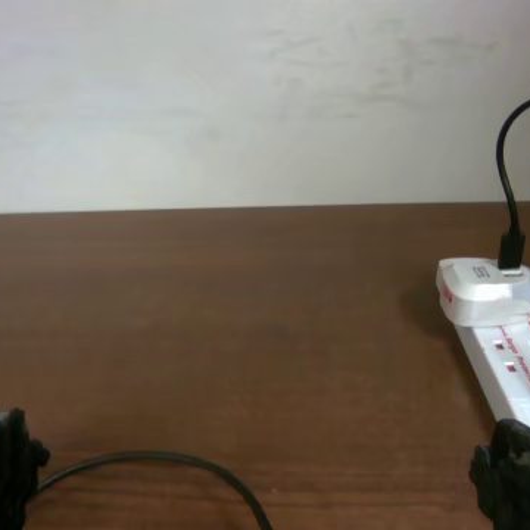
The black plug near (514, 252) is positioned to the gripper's right.
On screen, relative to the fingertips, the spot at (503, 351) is higher.
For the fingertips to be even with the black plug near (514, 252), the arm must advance 249 mm.
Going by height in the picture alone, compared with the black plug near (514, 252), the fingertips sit lower.
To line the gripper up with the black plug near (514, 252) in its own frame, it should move 182 mm right and 66 mm down.
